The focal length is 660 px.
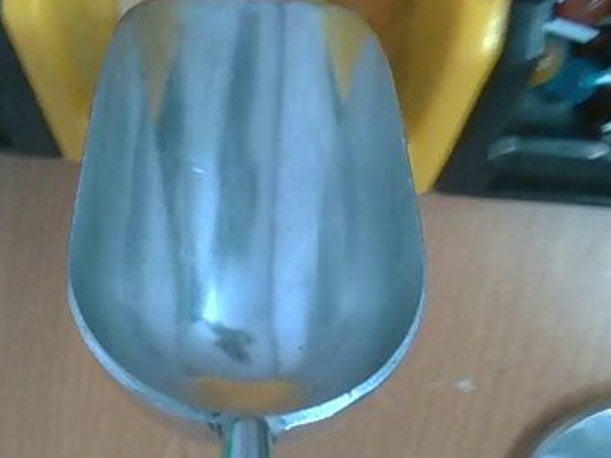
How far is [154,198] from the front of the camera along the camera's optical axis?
0.384 ft

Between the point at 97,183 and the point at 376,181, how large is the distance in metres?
0.050

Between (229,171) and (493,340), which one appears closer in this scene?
(229,171)

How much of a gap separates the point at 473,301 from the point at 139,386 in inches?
7.41

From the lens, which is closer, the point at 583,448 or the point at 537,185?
the point at 537,185

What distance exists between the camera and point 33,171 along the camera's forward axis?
0.816 ft

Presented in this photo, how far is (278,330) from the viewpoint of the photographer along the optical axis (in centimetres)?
11.0

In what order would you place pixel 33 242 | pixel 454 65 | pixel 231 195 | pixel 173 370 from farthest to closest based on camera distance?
pixel 33 242 > pixel 454 65 > pixel 231 195 > pixel 173 370

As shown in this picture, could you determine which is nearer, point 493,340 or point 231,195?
point 231,195

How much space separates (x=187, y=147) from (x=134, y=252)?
0.080ft

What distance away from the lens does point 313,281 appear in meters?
0.115

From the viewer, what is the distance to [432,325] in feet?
0.858

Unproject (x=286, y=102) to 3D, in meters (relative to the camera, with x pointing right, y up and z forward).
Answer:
(-0.004, 0.024, 0.130)

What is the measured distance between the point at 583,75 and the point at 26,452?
0.859 ft

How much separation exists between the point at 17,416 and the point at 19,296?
54 millimetres

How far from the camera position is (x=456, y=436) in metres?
0.271

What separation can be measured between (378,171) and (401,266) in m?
0.020

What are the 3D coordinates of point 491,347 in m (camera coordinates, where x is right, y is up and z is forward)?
(0.072, -0.047, 0.264)

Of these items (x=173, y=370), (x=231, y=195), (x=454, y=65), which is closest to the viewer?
(x=173, y=370)

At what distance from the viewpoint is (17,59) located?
0.175m

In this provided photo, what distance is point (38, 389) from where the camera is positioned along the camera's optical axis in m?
0.265

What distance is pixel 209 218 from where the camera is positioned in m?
0.118

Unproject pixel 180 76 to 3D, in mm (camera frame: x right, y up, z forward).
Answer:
(-24, 29, 129)
